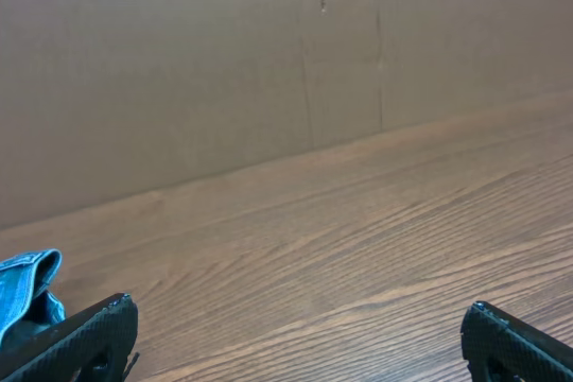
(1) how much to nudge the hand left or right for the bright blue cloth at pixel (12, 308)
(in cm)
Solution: left by 22.1
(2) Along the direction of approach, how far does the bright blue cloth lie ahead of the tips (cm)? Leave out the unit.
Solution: 12.4
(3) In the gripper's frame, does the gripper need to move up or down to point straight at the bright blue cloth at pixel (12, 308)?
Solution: down
